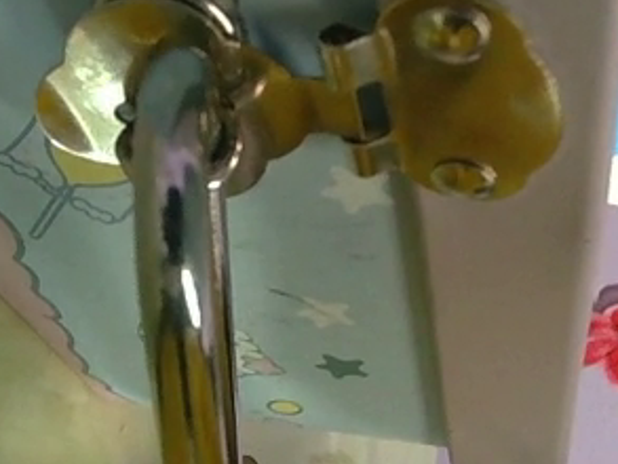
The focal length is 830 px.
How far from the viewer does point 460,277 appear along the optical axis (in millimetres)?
88

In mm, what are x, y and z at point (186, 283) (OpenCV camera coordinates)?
(-9, 4, 60)

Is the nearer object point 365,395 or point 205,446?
point 205,446

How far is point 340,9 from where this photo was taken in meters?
0.063

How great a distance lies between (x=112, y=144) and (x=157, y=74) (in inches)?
0.56

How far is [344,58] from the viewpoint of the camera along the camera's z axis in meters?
0.064

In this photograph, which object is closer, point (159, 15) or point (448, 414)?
point (159, 15)

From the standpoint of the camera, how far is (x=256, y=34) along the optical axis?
0.066 metres

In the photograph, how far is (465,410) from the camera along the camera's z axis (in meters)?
0.116

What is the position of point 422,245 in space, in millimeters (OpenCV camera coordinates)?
(11, 1, 85)

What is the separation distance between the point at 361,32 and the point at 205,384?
0.029 metres

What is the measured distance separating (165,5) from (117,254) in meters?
0.046

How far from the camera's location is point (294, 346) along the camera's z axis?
115mm

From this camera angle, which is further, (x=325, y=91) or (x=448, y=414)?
(x=448, y=414)

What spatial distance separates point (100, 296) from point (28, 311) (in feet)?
0.043

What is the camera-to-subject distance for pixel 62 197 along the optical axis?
90 mm

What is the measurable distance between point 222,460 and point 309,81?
3.1 cm

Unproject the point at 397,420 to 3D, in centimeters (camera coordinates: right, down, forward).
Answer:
(1.3, 2.9, 12.9)

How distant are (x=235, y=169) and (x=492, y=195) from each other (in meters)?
0.023

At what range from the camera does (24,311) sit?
11.5 centimetres

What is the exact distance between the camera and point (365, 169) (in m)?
0.074
